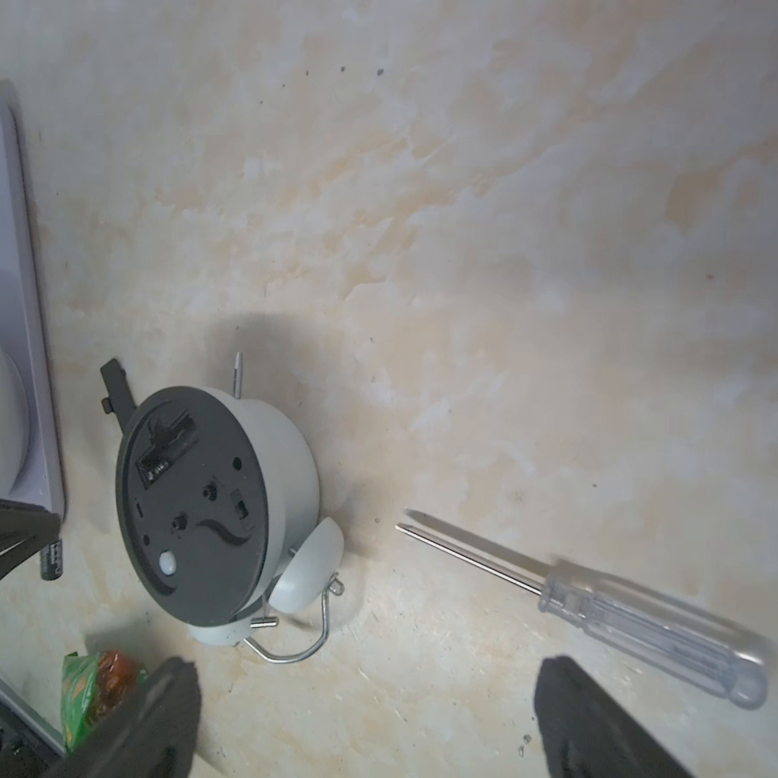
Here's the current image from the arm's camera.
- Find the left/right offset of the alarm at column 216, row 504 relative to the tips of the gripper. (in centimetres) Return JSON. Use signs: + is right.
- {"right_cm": -8.2}
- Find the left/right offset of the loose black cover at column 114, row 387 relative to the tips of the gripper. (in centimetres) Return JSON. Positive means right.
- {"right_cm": -20.4}
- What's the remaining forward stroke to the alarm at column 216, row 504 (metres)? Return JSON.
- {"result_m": 0.113}
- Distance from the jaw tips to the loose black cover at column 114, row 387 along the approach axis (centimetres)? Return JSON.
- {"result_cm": 24.6}
